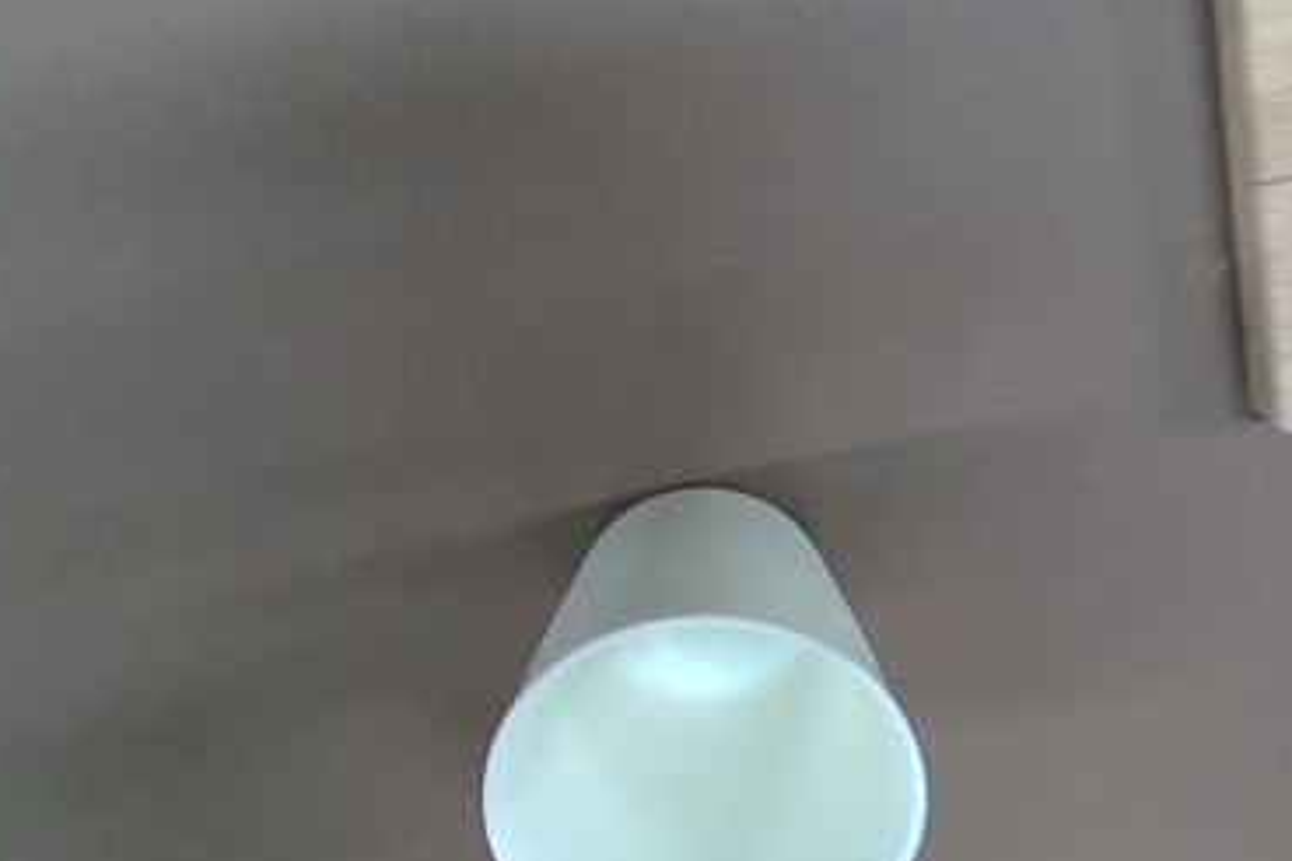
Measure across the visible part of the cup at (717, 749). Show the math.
True size: about 7.5 cm
Edge pixels: (537, 659), (916, 849)
Apparent size = sqrt((916 - 537)^2 + (849 - 659)^2) = 424 px
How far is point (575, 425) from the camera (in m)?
0.29
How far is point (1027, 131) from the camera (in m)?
0.28
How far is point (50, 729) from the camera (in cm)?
31.5
